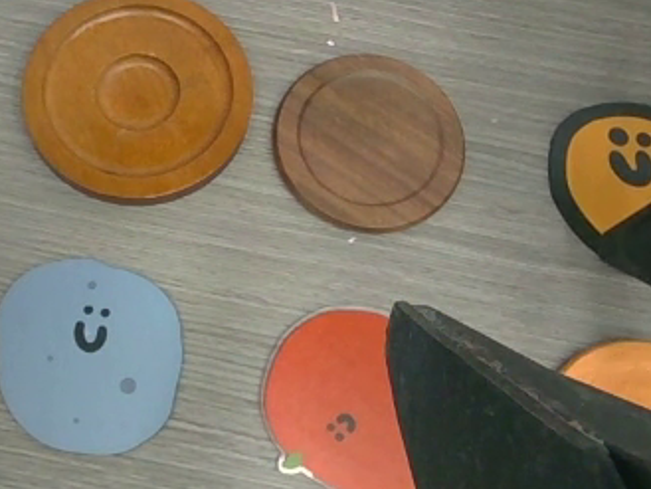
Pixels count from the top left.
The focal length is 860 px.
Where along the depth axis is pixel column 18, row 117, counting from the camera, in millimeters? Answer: About 388 mm from the camera.
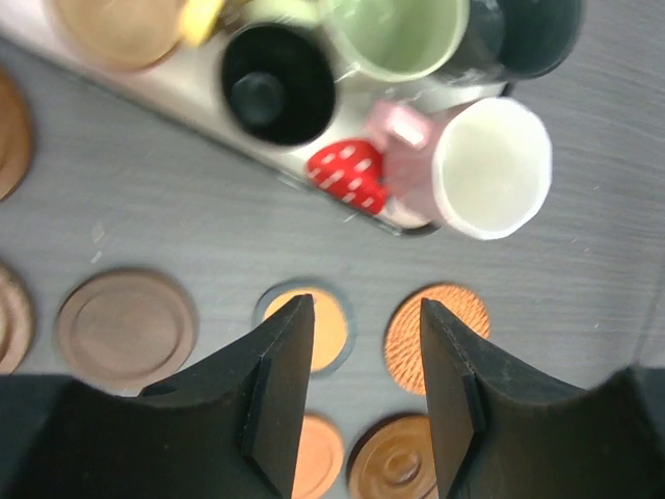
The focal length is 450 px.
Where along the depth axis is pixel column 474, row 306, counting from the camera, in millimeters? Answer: About 411 mm from the camera.
